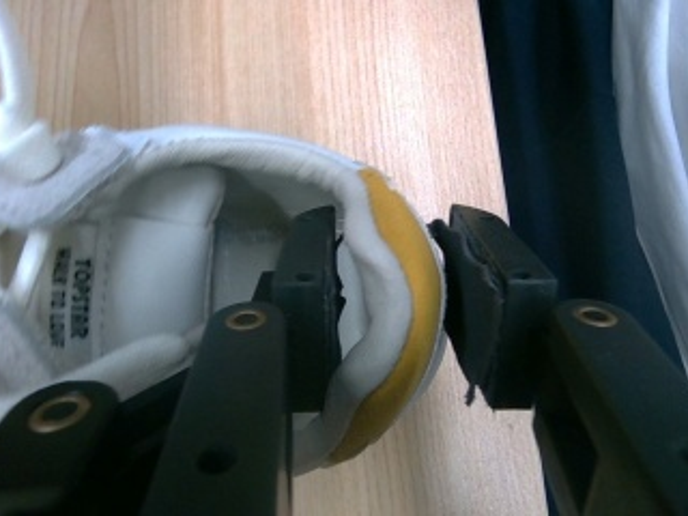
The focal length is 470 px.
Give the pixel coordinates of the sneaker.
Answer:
(121, 280)

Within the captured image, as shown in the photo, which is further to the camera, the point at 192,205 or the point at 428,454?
the point at 428,454

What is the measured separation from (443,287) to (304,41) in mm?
97

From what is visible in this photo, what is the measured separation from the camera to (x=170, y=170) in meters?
0.10

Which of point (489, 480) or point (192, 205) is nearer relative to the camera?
point (192, 205)

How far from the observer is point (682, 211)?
15.7cm

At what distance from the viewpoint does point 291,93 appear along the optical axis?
0.14 meters

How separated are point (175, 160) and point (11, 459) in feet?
0.22

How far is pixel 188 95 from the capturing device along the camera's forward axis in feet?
0.48

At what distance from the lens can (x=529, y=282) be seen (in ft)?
0.26

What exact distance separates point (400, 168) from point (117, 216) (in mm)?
80

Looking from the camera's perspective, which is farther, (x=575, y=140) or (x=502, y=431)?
(x=575, y=140)

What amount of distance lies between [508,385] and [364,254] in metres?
0.04

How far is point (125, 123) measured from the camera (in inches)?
5.69

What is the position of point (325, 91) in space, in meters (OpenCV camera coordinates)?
(-0.006, -0.052, 0.146)

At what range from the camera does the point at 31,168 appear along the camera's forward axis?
0.337 feet

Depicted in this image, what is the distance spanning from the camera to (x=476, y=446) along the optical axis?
135 millimetres

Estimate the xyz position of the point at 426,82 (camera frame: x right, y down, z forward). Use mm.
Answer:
(26, -55, 146)
